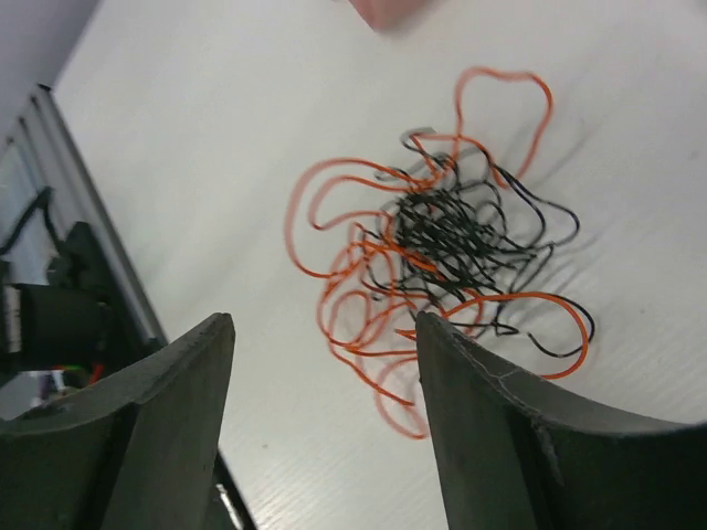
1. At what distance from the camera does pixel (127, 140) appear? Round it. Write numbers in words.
forty centimetres
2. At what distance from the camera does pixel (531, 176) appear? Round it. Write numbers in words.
twenty-two centimetres
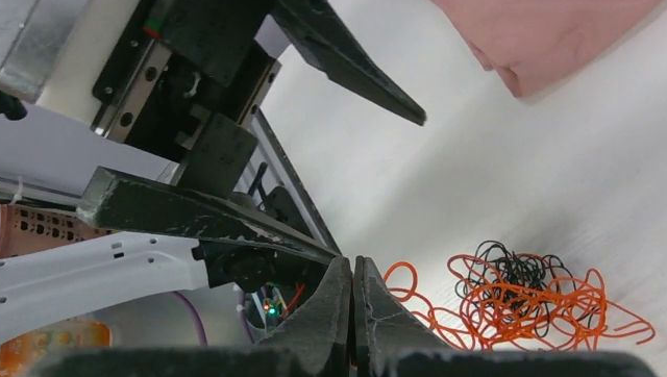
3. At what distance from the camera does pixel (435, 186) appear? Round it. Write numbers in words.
forty-six centimetres
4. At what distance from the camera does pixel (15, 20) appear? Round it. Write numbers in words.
thirteen centimetres
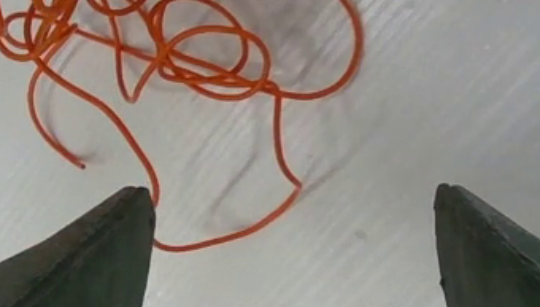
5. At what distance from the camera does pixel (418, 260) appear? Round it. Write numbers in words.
twenty centimetres
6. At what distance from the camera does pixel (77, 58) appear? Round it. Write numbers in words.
twenty-three centimetres
